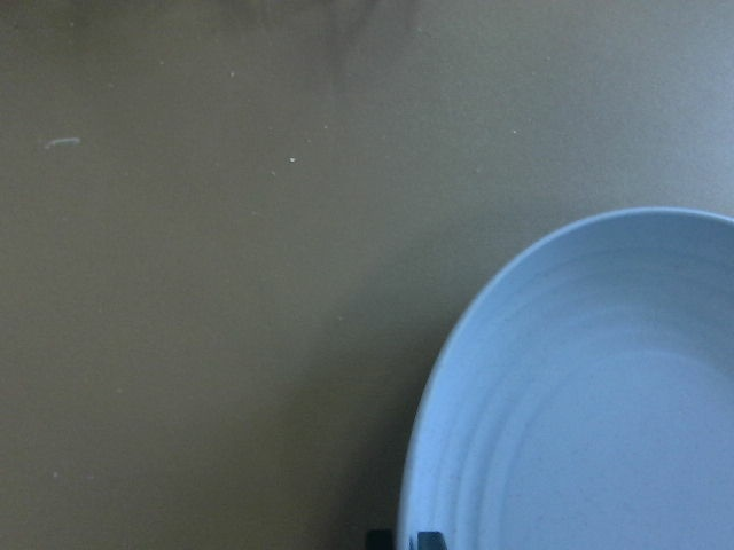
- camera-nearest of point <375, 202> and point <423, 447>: Point <423, 447>.
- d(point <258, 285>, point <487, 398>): 8.8 centimetres.
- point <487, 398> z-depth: 18.4 centimetres.
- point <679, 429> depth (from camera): 19.6 centimetres.
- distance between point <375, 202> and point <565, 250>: 7.1 centimetres.
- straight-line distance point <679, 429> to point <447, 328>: 9.4 centimetres.
